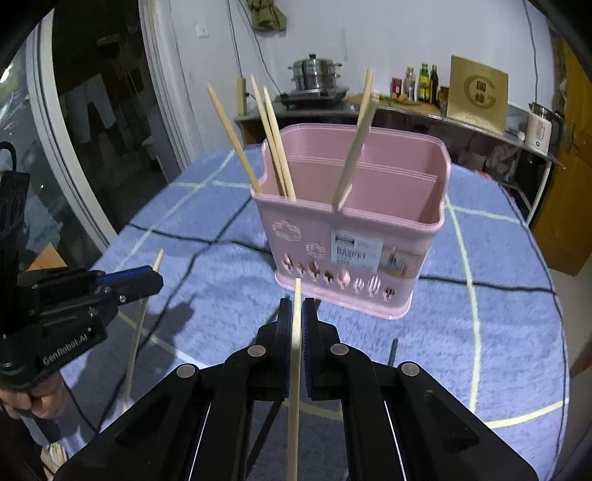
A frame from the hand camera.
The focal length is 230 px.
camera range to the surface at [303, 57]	44 inches
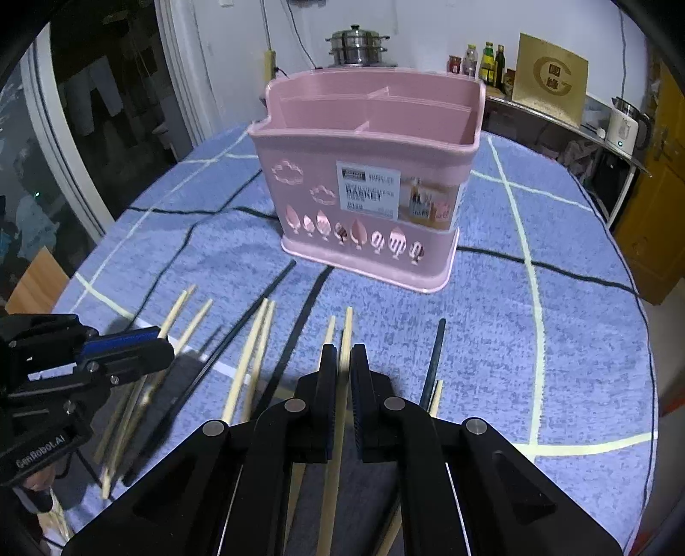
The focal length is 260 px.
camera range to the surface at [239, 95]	36 inches
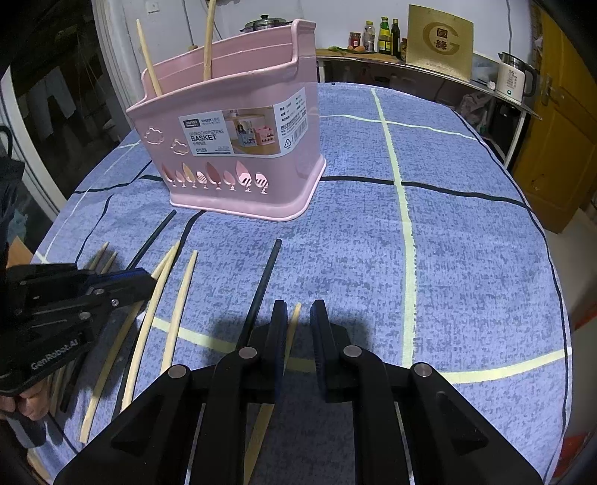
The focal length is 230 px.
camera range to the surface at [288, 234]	6 inches
